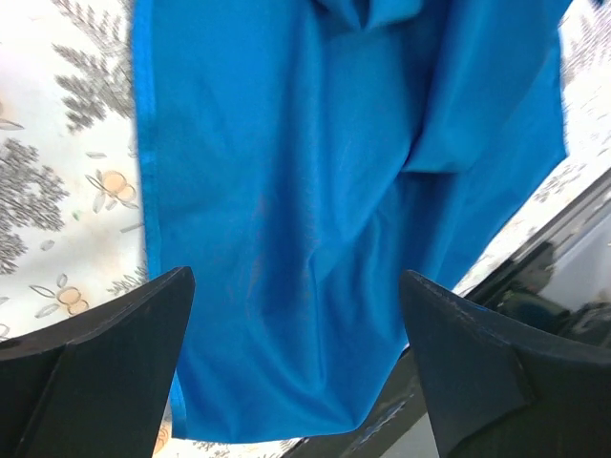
The napkin at pixel (315, 190) is how far from the spot at (69, 73)? Round it. Answer in a sentence.
Answer:
Taking depth into account, the spot at (69, 73) and the napkin at pixel (315, 190) are 0.12 meters apart.
checking depth order, the napkin at pixel (315, 190) or the spot at (35, 255) nearer the camera? Answer in a sentence.
Answer:
Checking the napkin at pixel (315, 190) against the spot at (35, 255), the one with less depth is the spot at (35, 255).
Depth to the spot at (41, 114), please. Round it. Answer in a sentence.
Answer:
The spot at (41, 114) lies at roughly 0.15 meters from the camera.
